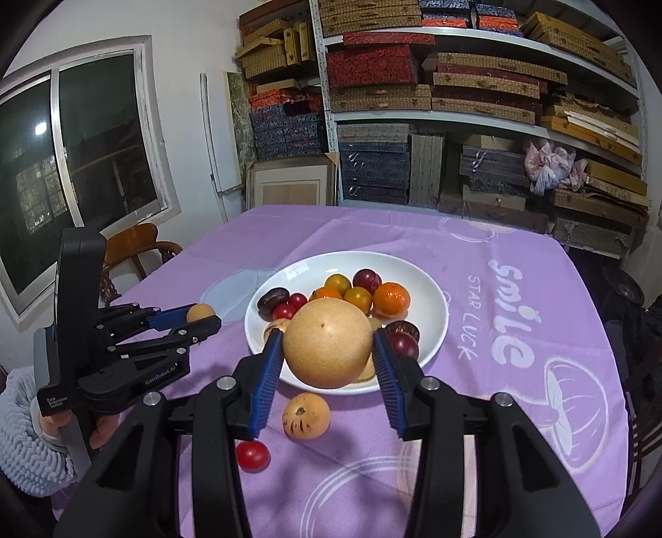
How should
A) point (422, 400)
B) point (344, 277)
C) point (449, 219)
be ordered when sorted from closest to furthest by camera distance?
point (422, 400) < point (344, 277) < point (449, 219)

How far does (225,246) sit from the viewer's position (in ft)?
1.973

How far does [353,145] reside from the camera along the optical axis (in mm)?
1278

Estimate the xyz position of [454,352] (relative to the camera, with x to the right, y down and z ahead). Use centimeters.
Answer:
(15.2, 9.6, 26.6)

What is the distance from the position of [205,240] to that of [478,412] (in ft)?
2.378

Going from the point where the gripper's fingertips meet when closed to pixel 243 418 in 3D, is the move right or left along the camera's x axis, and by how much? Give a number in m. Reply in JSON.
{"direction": "left", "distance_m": 0.027}

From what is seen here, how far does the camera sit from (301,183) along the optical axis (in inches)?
55.42

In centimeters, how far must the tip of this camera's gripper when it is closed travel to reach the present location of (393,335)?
13.1

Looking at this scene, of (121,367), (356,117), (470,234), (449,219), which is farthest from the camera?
(356,117)

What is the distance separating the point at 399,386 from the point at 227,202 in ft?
5.638

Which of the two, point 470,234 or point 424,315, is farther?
point 470,234

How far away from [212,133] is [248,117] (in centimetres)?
32.6

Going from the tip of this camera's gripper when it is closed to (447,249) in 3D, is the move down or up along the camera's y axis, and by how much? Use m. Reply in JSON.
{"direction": "up", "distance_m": 0.083}

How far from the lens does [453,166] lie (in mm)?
1168

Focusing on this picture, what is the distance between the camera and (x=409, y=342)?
23.1 centimetres

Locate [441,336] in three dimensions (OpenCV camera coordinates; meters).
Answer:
(0.125, 0.070, 0.252)

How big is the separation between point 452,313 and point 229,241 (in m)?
0.544

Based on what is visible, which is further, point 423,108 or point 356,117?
point 356,117

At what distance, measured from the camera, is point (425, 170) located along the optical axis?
1.186 metres

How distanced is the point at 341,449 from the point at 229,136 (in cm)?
173.1

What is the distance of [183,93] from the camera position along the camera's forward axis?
40.61 inches

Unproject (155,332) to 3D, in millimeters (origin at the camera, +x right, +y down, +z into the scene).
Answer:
(-267, 93, 322)

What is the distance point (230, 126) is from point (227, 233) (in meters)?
1.154

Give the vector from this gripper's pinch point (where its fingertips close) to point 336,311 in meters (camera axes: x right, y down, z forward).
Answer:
(0.003, -0.019, -0.012)

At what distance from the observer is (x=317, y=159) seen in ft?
4.371

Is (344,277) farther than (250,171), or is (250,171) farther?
(250,171)

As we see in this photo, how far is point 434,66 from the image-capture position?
90.3 centimetres
